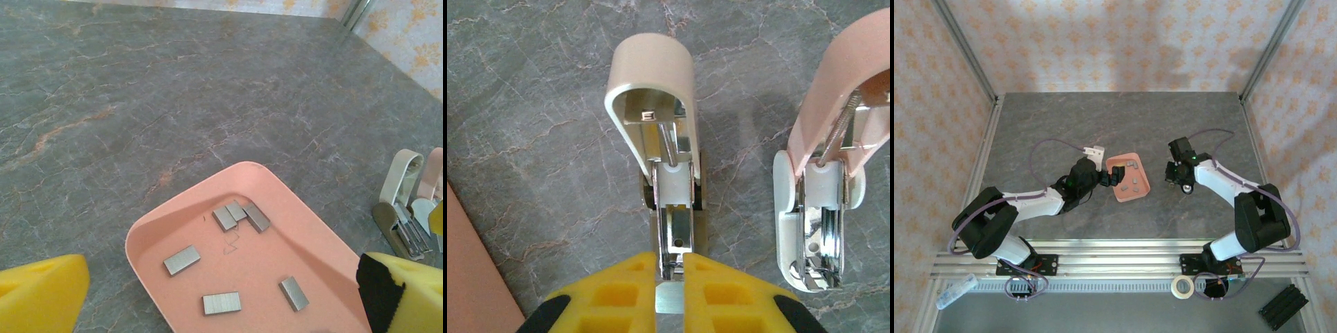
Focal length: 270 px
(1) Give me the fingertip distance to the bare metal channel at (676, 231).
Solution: 2.6 cm.
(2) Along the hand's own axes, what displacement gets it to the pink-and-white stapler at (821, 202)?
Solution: Right 5.9 cm; up 1.2 cm; forward 2.1 cm.
